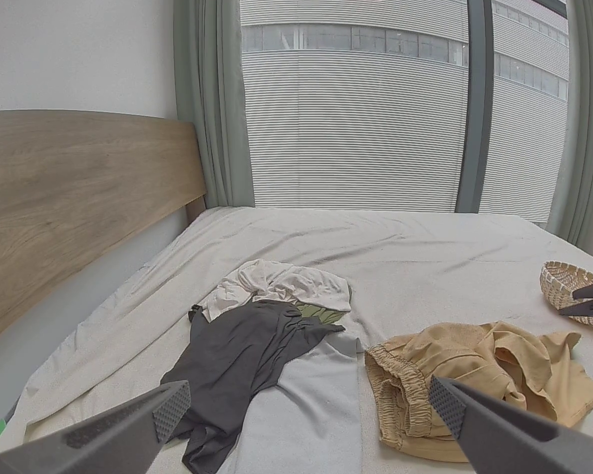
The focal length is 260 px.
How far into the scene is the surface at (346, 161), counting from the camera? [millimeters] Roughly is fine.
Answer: 1464 millimeters
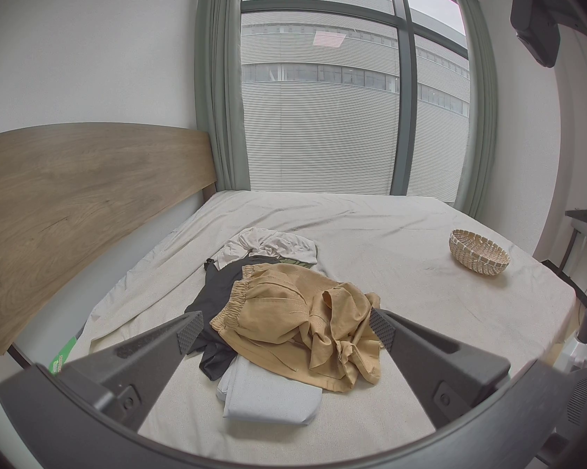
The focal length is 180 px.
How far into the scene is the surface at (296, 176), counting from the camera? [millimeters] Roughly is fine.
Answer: 1462 millimeters
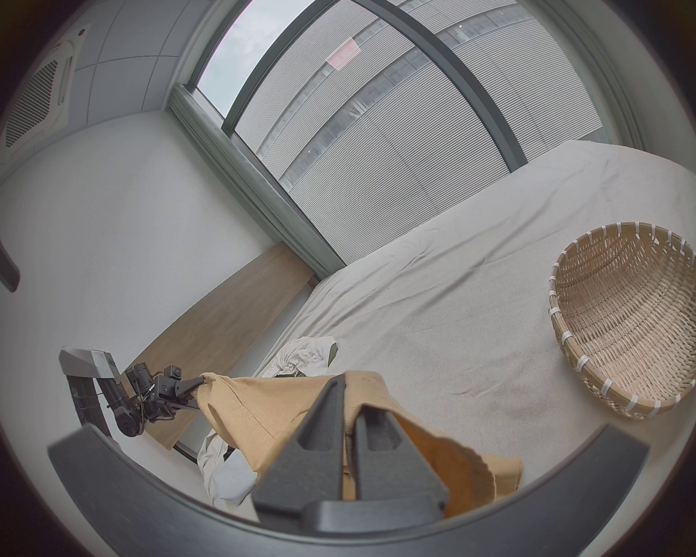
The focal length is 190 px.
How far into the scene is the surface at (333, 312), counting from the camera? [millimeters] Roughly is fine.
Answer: 838 millimeters
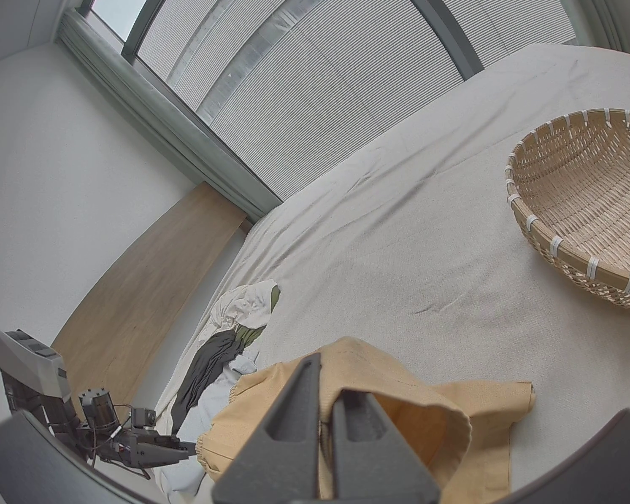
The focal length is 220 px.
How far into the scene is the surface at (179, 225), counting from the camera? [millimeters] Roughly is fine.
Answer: 1115 millimeters
